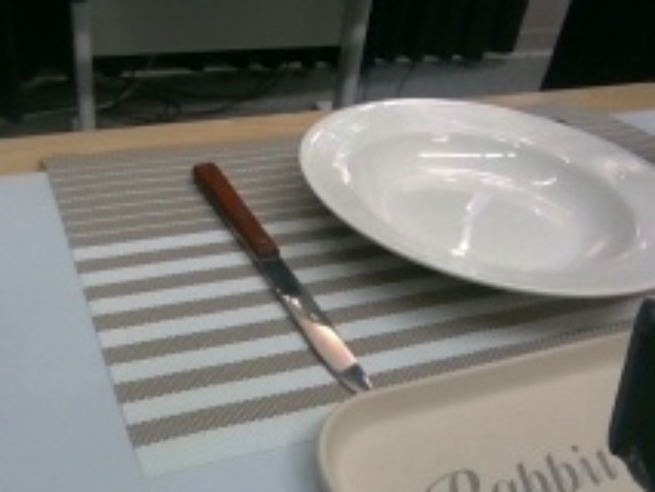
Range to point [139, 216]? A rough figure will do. 37cm
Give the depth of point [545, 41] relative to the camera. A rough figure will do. 301cm
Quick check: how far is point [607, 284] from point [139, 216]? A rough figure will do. 24cm
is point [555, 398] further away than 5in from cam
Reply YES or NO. YES
